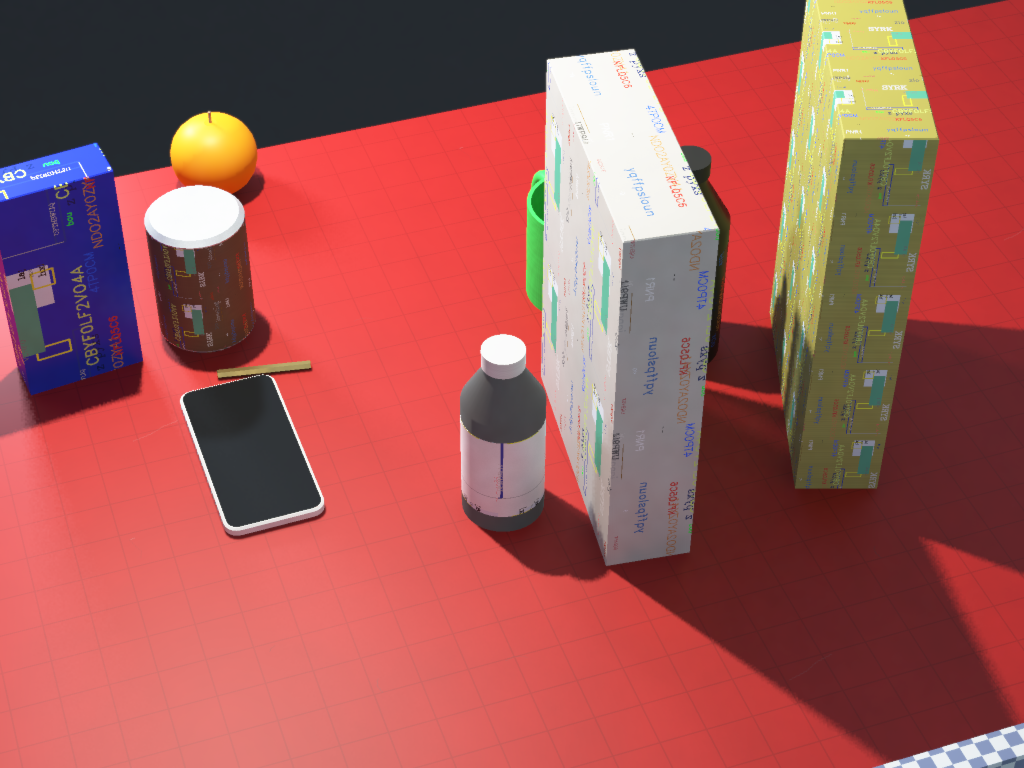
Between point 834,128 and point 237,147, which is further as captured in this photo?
point 237,147

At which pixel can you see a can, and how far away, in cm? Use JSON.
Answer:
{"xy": [200, 268], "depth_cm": 151.3}

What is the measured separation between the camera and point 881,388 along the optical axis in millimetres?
1404

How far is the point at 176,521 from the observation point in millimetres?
1445

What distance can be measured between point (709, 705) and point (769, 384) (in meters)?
0.312

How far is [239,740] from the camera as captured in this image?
1305 mm

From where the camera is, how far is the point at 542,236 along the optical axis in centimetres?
156.2

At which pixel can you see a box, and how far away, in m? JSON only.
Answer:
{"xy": [625, 303], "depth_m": 1.254}

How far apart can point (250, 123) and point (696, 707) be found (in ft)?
6.254

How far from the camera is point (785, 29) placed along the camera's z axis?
3.256 meters

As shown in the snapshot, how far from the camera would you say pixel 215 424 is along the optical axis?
1505 mm

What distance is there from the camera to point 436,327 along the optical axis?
62.90 inches

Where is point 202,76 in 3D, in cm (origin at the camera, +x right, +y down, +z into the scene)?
(-47.5, -47.2, 315.3)

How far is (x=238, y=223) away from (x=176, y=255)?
52 millimetres

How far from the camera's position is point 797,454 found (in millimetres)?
1457

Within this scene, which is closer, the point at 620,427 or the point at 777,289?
the point at 620,427

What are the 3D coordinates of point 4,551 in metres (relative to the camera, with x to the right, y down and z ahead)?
(-0.351, 0.116, 1.423)

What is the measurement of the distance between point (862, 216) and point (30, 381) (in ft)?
2.072

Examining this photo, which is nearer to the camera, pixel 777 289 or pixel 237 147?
pixel 777 289
